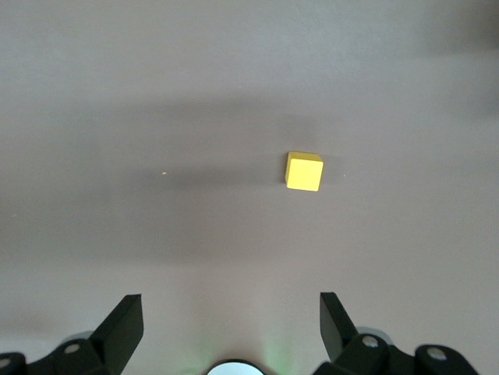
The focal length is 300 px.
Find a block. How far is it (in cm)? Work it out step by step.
Location: (303, 171)
Endpoints: (301, 190), (306, 152)
Size in pixels = √((306 − 301)² + (190 − 152)²) = 38 px
True size ≈ 6.4 cm
Depth = focal length × true size / size in pixels = 300 × 6.4 / 38 = 50.5 cm
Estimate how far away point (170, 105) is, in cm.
49.3
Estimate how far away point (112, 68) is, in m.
0.477
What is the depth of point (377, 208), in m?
0.538
